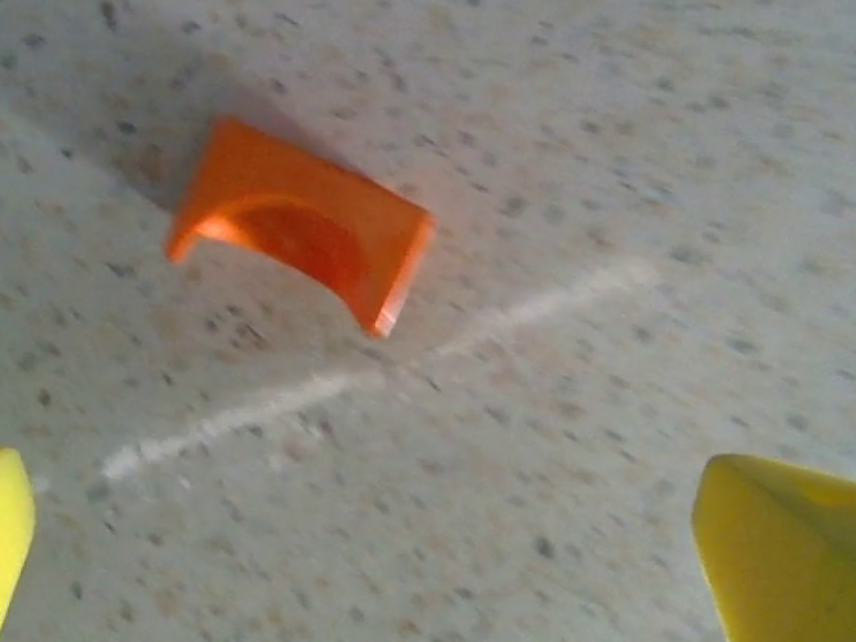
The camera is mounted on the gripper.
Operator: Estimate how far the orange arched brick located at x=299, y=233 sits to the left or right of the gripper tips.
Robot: left 1.1 cm
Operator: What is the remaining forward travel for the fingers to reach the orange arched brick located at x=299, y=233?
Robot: 4.1 cm
